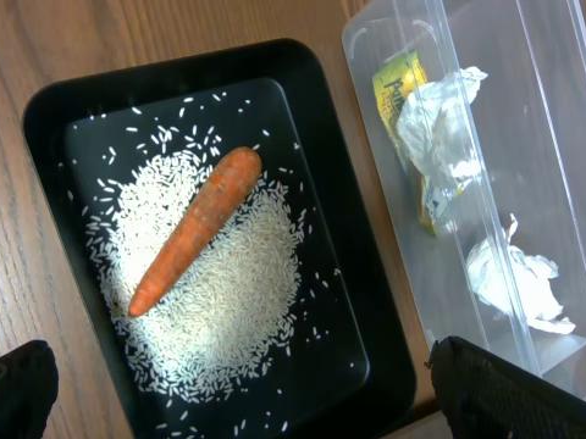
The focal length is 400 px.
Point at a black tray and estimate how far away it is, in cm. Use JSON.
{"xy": [344, 377], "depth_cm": 30.4}
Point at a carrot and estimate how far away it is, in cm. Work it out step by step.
Position in the image: (226, 189)
Edge pixels: (131, 314), (253, 151)
Span in the image = √((253 - 131)² + (314 - 151)²) = 204 px
Actual span ≈ 12.8 cm
Depth = focal length × actual span / span in the image = 400 × 12.8 / 204 = 25.1 cm
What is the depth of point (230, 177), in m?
0.252
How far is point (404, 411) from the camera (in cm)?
27.2
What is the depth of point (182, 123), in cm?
26.9
